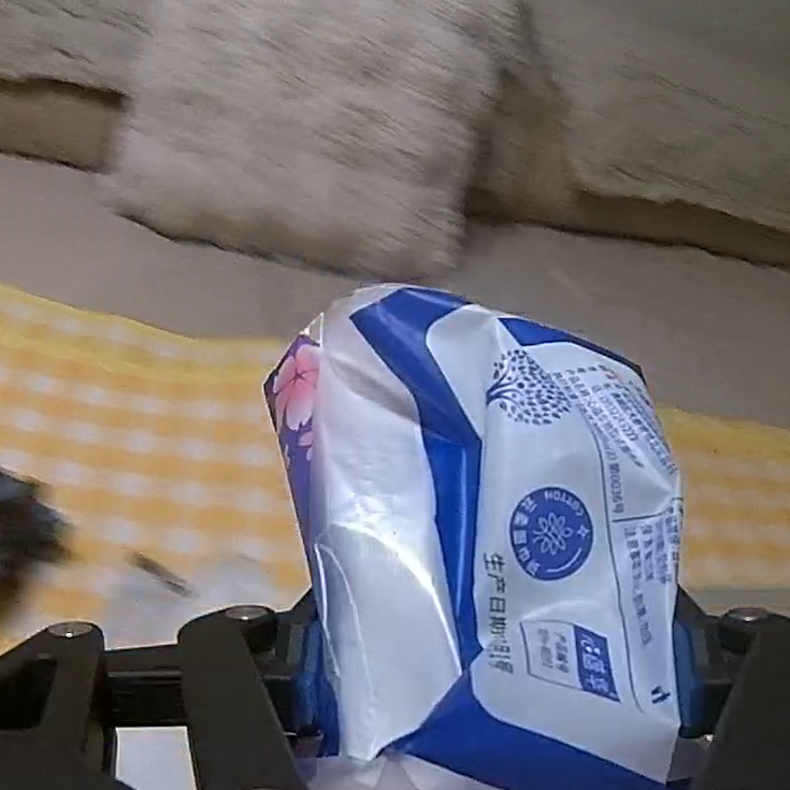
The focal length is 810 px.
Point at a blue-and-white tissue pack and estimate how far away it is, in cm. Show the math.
Location: (479, 468)
Endpoints: (304, 542), (678, 542)
Apparent size = 678 - 304 = 374 px
Physical size ≈ 5.8 cm
Depth = focal length · physical size / apparent size = 810 · 5.8 / 374 = 12.6 cm
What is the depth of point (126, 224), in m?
0.696
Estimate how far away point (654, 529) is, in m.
0.120
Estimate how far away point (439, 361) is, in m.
0.128
